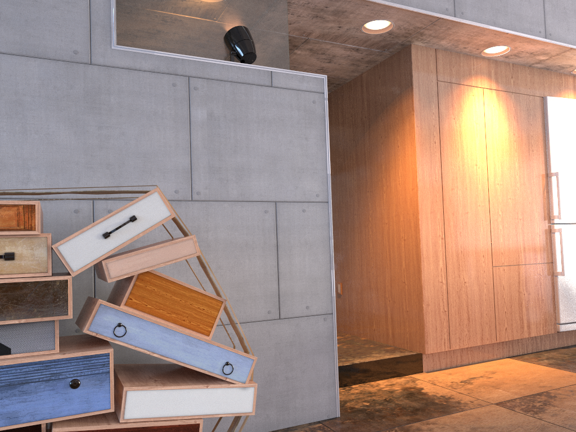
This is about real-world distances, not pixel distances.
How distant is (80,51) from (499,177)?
3.53 meters

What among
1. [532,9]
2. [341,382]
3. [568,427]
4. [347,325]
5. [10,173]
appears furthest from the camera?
[347,325]

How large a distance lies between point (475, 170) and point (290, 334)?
241cm

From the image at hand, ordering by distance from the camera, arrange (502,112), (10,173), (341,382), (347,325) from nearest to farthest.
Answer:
(10,173) < (341,382) < (502,112) < (347,325)

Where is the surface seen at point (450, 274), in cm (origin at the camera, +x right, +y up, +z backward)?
(119, -40, -419)

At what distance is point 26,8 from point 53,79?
353 mm

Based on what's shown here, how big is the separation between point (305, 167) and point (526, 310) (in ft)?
9.06

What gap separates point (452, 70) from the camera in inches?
170

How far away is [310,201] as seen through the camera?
3078 millimetres

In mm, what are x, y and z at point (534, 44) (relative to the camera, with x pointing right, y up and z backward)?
(1919, 1555, -4253)

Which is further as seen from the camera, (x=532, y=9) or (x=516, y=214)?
(x=516, y=214)

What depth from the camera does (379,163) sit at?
4552 millimetres

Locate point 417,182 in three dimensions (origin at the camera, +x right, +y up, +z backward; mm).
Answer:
(890, 364, -4088)

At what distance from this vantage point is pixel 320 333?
306cm

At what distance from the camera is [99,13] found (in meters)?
2.58

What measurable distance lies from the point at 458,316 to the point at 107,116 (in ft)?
10.2

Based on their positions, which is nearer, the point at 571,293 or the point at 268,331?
the point at 268,331

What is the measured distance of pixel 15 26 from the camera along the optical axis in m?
2.40

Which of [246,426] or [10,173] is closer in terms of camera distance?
[10,173]

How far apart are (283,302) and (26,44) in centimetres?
189

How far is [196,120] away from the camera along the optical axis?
278cm

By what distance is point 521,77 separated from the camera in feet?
15.5

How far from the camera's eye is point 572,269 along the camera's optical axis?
15.8ft
